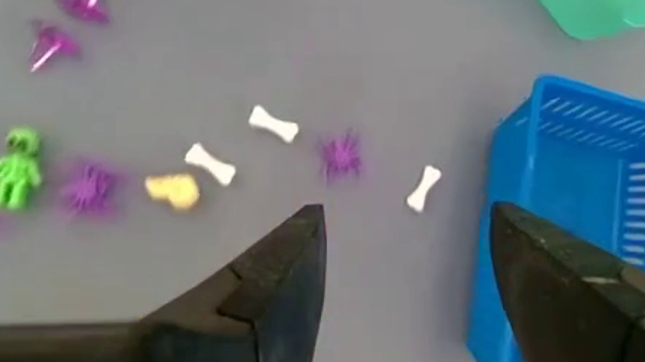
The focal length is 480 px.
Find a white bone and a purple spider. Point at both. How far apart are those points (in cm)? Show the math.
White bone: pixel (263, 120), depth ≈ 24.3 cm
Purple spider: pixel (340, 159), depth ≈ 25.1 cm
Difference in the image plane ≈ 4.4 cm
Depth difference = 25.1 − 24.3 = 0.8 cm
Distance = √(difference in the image plane² + depth difference²) = √(4.4² + 0.8²) = 4.5 cm
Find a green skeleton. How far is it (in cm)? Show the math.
Position in the image: (15, 176)
Edges: (14, 129), (14, 208)
Apparent size = 208 − 129 = 79 px
Actual size ≈ 3.5 cm
Depth = focal length × actual size / apparent size = 480 × 3.5 / 79 = 21.3 cm
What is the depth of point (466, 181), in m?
0.269
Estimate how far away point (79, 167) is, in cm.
22.3
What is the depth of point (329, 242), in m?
0.246
